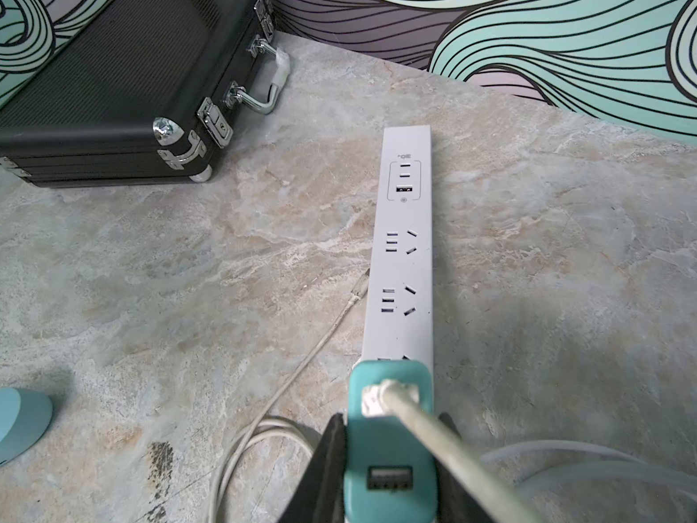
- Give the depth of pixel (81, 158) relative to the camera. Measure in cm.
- 31.8 cm
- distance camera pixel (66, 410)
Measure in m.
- 0.245 m
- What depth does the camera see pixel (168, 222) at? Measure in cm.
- 32.0 cm
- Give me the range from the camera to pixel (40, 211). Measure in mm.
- 362 mm
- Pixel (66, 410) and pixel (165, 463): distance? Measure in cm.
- 9.3 cm
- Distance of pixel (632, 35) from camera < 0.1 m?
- nope
